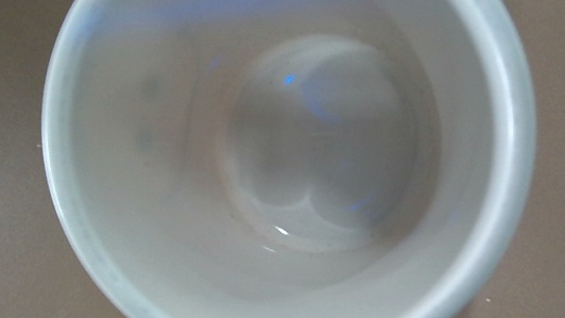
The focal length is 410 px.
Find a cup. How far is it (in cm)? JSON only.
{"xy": [289, 131], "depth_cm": 15.9}
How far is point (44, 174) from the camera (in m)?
0.17
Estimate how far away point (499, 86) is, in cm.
7.8
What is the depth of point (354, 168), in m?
0.16
